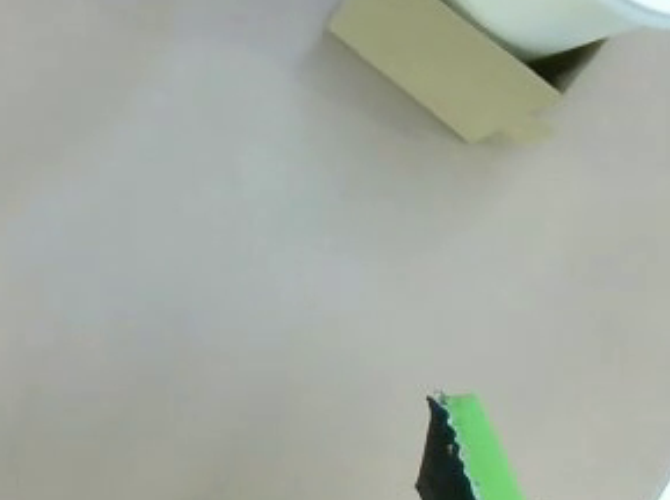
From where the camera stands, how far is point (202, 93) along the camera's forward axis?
35.2 cm

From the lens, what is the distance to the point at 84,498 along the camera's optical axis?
1.091 ft

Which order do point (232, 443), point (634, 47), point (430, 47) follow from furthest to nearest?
1. point (634, 47)
2. point (232, 443)
3. point (430, 47)

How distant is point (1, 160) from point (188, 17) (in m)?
0.103

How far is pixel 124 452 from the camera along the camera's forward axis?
1.106ft

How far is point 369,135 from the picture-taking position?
0.365 metres

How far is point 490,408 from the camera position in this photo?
1.192ft

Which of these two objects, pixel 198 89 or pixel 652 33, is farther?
pixel 652 33

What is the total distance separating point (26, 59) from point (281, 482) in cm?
21.3

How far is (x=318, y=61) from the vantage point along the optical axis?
0.363m

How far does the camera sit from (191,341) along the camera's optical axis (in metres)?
0.345

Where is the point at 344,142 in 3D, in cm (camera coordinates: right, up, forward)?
(0.5, 4.6, 36.3)

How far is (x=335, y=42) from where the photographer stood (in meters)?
0.364

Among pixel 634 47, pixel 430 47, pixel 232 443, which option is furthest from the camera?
pixel 634 47

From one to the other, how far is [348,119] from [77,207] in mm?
123

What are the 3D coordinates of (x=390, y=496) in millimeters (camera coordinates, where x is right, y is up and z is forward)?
(27, -107, 359)

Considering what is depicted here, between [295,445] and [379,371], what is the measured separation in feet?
0.156

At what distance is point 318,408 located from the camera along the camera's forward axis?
13.95 inches

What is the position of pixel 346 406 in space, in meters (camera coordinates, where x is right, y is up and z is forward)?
(0.006, -0.067, 0.357)

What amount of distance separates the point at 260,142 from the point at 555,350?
16.3 centimetres

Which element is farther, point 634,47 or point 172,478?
point 634,47

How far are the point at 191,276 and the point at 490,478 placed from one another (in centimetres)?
24.5

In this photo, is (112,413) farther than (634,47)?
No
